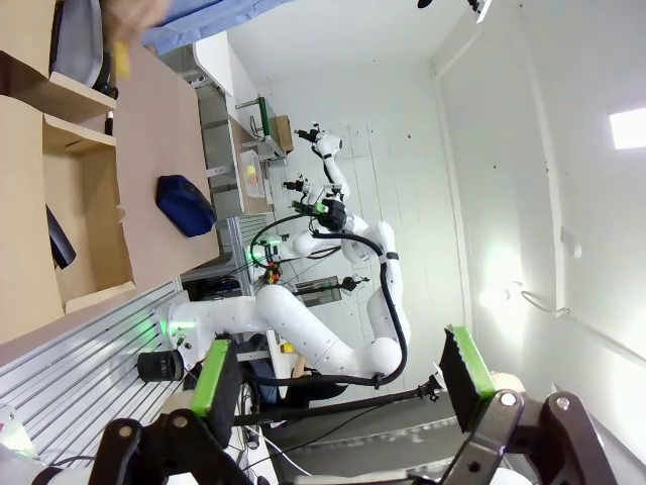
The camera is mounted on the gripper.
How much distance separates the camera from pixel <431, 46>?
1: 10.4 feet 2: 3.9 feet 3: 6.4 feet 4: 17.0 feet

1

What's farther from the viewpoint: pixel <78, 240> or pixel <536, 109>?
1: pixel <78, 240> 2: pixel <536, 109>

2

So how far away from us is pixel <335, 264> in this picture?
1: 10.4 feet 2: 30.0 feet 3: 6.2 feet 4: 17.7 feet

1

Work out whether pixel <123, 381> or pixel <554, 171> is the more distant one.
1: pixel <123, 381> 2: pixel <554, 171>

2

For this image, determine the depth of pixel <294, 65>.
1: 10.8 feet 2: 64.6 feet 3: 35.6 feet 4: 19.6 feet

1

